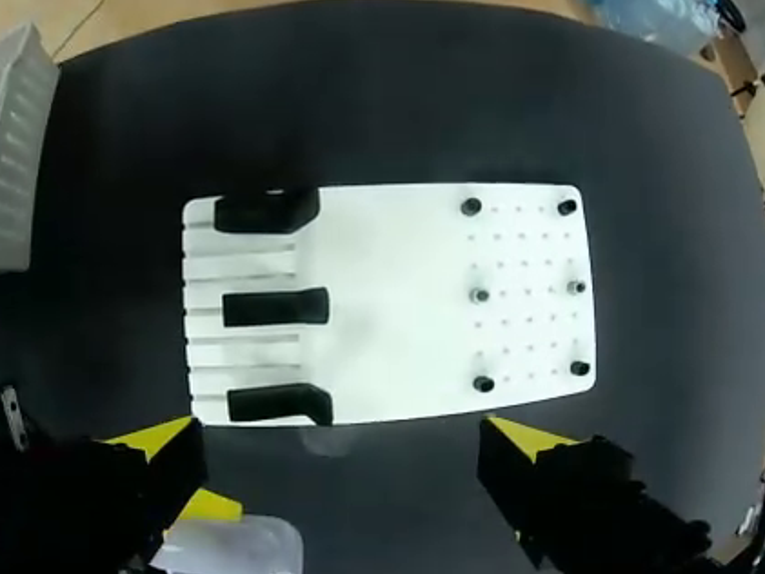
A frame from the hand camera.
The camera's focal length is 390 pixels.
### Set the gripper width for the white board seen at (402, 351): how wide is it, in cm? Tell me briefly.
Best guess: 15.6 cm.

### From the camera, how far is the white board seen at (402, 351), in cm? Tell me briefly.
Looks like 24.7 cm.

